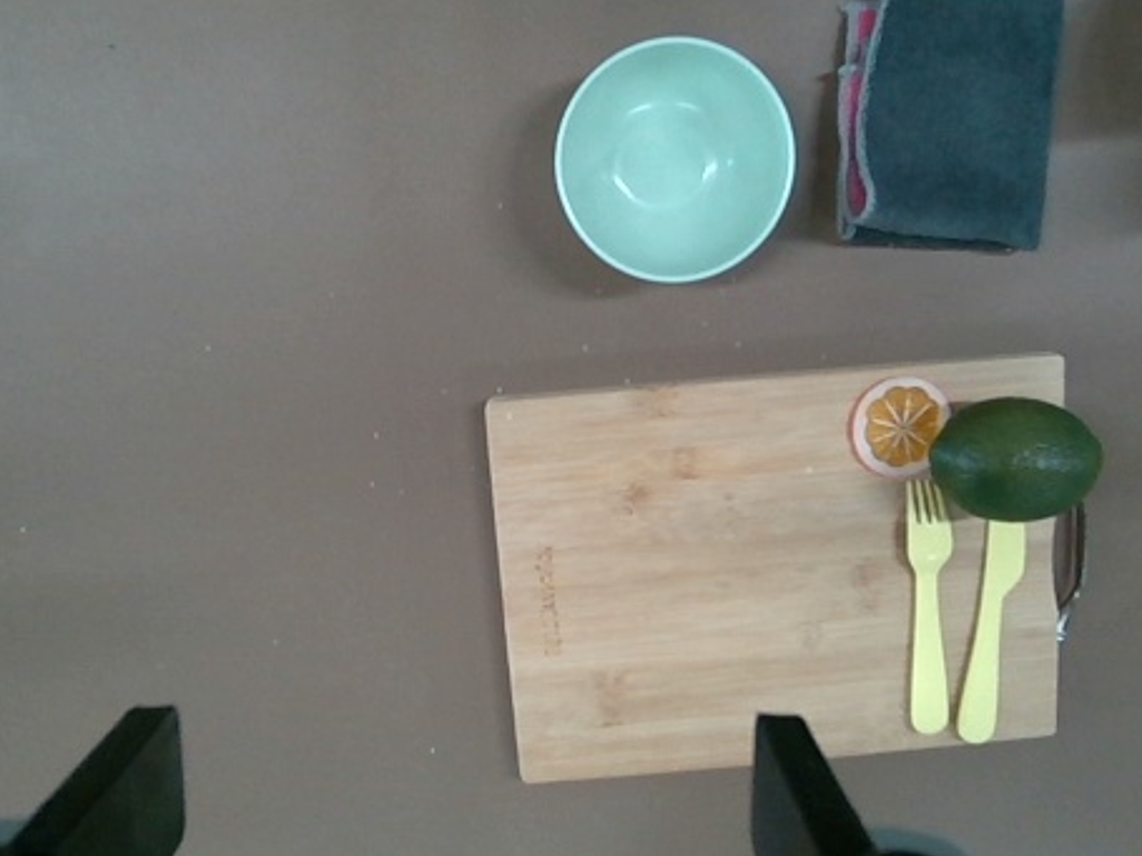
Is the green bowl at (x=676, y=159) too wide for fingers limited to a 50 mm opening?
[A] Yes
[B] No

[A]

Image question: is the fork at (x=927, y=603) up or down from the green bowl at (x=676, y=159)?
[A] down
[B] up

[A]

I need the fork at (x=927, y=603) at the green bowl at (x=676, y=159). Do I move it left or right in the picture?
[A] right
[B] left

[B]

